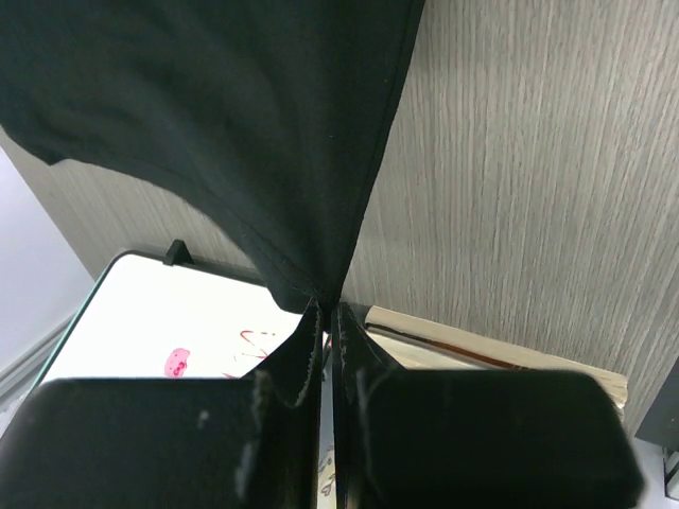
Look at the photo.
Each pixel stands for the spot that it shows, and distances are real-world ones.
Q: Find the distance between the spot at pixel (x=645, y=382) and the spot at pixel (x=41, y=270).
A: About 690 millimetres.
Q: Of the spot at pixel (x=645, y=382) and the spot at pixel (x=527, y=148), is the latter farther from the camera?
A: No.
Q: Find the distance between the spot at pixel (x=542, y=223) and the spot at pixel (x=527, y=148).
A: About 49 millimetres.
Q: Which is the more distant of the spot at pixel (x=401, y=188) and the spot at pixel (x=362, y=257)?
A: The spot at pixel (x=362, y=257).
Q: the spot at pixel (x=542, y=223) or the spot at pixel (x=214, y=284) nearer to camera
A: The spot at pixel (x=542, y=223).
